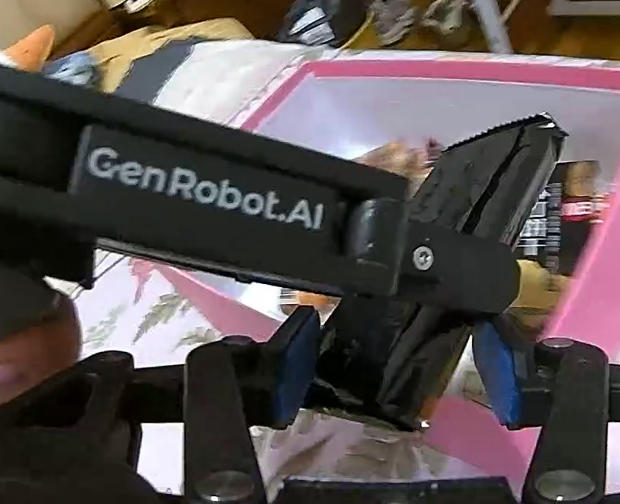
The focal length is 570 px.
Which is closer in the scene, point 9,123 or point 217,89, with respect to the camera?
point 9,123

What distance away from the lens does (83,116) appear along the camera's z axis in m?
0.072

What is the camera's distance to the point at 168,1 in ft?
3.512

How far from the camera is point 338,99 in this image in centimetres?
44.7

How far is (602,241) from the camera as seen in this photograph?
217mm

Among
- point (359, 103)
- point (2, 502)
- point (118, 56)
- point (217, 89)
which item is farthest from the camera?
point (118, 56)

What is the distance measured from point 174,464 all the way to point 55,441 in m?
0.343

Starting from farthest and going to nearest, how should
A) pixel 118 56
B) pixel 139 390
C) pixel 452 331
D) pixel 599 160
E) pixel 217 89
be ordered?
pixel 118 56 → pixel 217 89 → pixel 599 160 → pixel 452 331 → pixel 139 390

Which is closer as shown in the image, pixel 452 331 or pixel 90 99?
pixel 90 99

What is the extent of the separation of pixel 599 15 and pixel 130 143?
4.540 feet

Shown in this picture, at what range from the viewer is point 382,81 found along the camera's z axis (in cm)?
39.8

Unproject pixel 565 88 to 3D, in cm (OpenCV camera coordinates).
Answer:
(14.4, -9.2, 29.4)

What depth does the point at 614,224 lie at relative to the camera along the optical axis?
0.226 meters

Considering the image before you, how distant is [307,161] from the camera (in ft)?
0.287

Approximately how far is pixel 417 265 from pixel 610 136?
244 millimetres

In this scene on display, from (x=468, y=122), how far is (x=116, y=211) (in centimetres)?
33.7

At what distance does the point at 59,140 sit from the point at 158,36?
1.103m

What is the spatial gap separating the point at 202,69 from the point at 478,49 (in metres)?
0.761

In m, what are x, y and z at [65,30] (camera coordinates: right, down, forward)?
(-0.558, -0.467, 1.127)

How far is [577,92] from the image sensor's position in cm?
29.0

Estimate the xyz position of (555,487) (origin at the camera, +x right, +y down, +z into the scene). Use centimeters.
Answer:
(2.6, 2.7, 5.6)

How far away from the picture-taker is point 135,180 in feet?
0.255

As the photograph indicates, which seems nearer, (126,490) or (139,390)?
(126,490)
